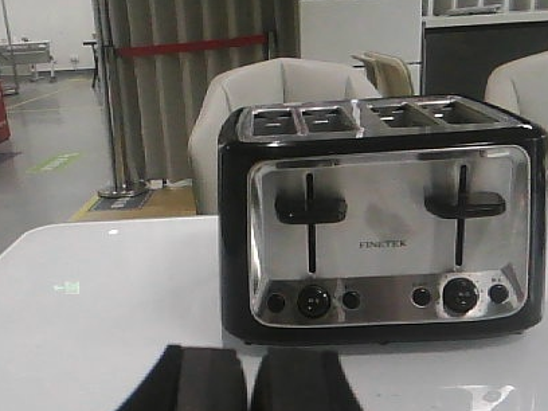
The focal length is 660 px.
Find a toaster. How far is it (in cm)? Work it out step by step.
Position in the image: (383, 220)
Edge pixels: (219, 224), (544, 214)
Apparent span = √((544 - 219)² + (224 - 214)²) = 325 px
True span ≈ 24.9 cm
Distance = focal length × true span / apparent span = 660 × 24.9 / 325 = 50.6 cm
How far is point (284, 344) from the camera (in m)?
0.543
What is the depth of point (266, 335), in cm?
53.7
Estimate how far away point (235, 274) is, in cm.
52.5
